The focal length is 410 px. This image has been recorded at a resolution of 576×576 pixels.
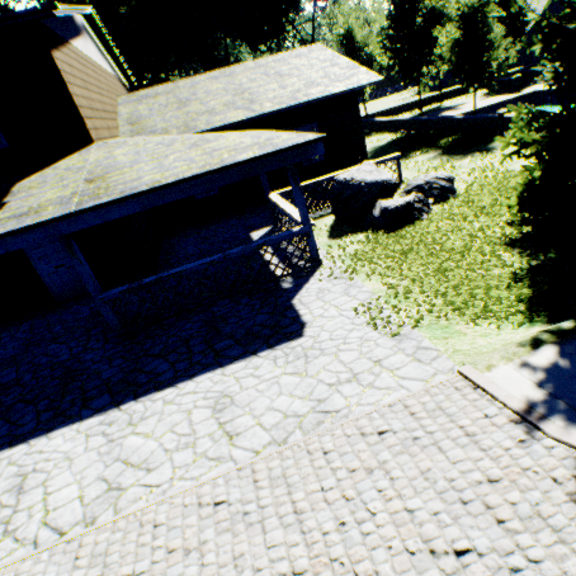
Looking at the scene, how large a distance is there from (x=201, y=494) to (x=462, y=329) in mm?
4520

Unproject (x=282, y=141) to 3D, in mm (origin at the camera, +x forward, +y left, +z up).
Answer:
(8912, 78, 3063)

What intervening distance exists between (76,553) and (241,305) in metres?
5.74

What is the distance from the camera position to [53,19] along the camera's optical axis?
13.5 metres

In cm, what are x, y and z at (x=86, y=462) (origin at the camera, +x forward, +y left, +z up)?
(607, 294, -259)

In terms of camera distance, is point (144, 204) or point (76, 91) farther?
point (76, 91)

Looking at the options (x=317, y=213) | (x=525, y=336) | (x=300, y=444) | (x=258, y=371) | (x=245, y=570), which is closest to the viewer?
(x=245, y=570)

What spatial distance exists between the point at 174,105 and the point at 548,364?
18425 mm

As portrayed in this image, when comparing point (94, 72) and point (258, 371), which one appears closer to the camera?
point (258, 371)

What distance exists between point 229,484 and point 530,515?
3310 mm

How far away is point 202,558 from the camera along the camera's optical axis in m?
4.05

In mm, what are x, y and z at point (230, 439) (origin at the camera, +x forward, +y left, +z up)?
(5593, 788, -2127)

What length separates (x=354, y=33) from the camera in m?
32.2

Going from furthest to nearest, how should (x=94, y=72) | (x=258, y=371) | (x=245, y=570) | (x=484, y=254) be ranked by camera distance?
(x=94, y=72)
(x=484, y=254)
(x=258, y=371)
(x=245, y=570)

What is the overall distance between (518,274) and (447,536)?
5.31m

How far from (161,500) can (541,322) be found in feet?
19.3

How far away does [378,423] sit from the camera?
5.02 m

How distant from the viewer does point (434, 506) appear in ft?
12.3

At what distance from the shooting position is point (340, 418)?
5.32 m

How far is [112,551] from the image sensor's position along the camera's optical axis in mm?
4503

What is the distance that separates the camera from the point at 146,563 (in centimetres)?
421

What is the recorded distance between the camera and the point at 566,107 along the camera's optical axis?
7.46 metres

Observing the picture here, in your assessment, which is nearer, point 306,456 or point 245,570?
point 245,570
